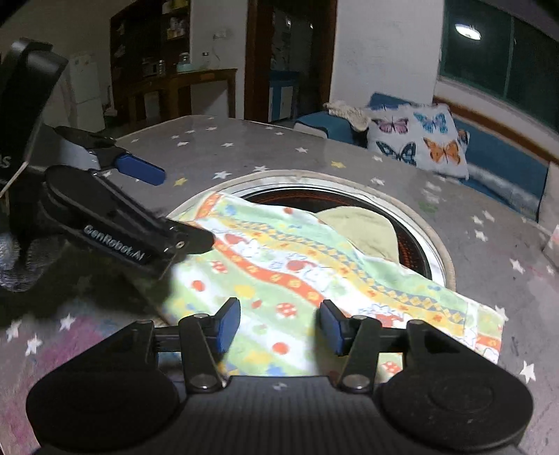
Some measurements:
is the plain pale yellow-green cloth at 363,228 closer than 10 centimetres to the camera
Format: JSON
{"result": false}

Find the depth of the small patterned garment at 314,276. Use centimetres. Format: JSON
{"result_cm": 18}

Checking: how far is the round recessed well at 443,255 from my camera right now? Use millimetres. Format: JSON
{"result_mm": 244}

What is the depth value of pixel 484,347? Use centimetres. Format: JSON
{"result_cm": 14}

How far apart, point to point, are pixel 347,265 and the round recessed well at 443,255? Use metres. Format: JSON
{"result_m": 0.13}

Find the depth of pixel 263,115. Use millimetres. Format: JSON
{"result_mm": 2447}

